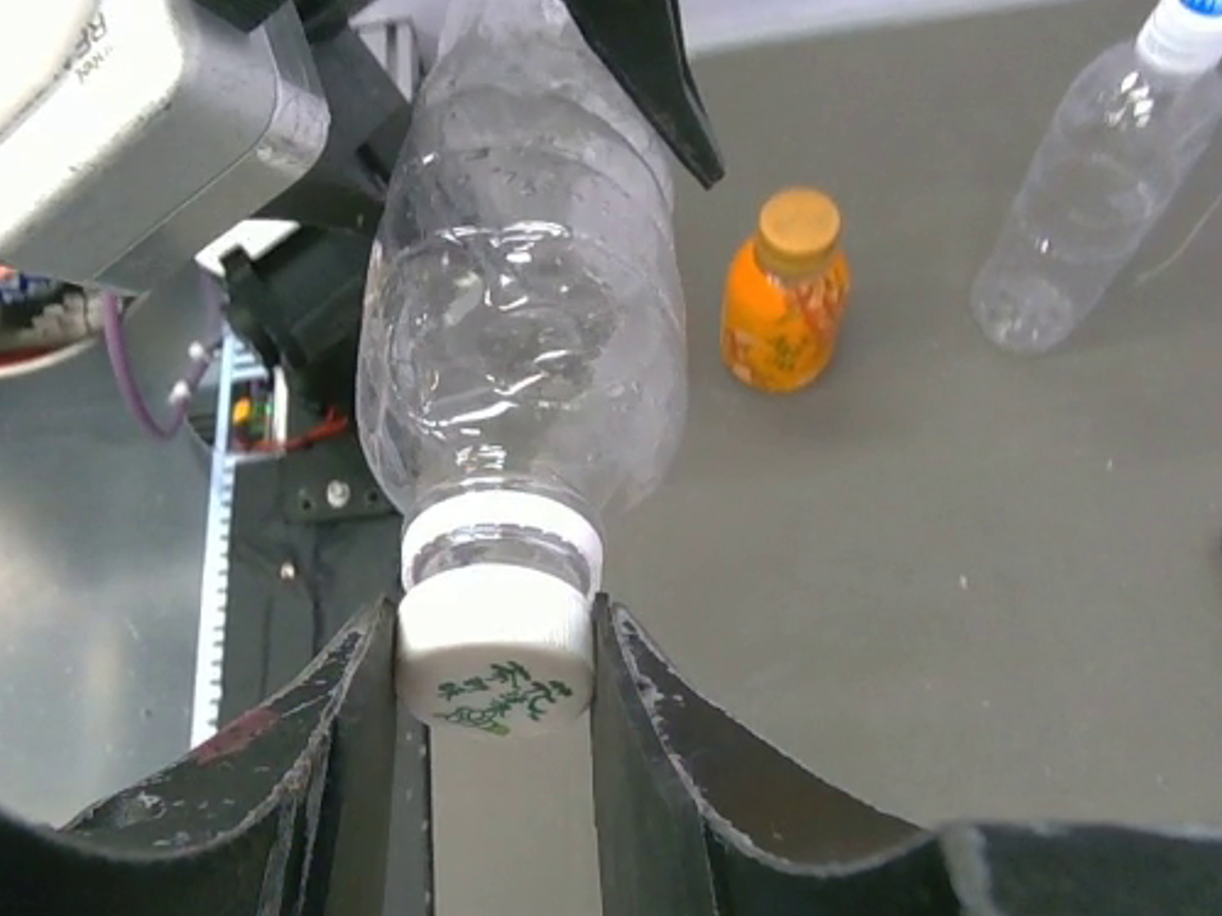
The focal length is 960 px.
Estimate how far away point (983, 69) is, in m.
0.637
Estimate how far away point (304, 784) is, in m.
0.082
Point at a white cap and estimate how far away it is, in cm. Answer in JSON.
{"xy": [1191, 30], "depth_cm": 36.6}
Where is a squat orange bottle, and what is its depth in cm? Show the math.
Location: (787, 287)
Edges: (731, 275), (845, 304)
Size in the image = sqrt((845 - 731)^2 + (304 - 275)^2) = 118 px
True size ≈ 6.0 cm
Distance = focal length * true size / size in the image = 960 * 6.0 / 118 = 48.8 cm
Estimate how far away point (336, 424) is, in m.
0.573
